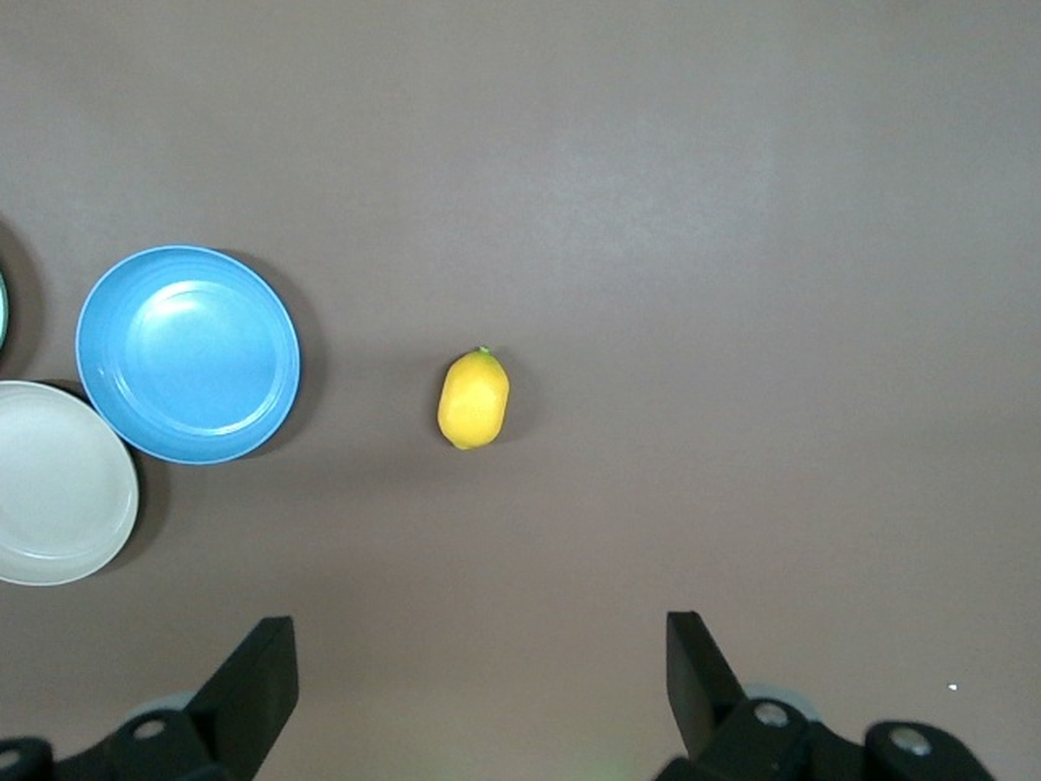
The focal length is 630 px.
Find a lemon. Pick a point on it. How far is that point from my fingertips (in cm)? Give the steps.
Where the fingertips would meet: at (482, 622), depth ≈ 16.4 cm
Lemon: at (474, 401), depth ≈ 51.9 cm
Forward = object depth - fingertip depth = 51.9 - 16.4 = 35.5 cm
Right of the fingertips ≈ -3.1 cm
Down from the fingertips ≈ -5.3 cm
Distance = sqrt(forward^2 + right^2 + down^2) = sqrt(35.5^2 + (-3.1)^2 + (-5.3)^2) = 36.0 cm
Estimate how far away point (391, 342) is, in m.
0.582
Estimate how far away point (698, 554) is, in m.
0.623
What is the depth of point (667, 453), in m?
0.605
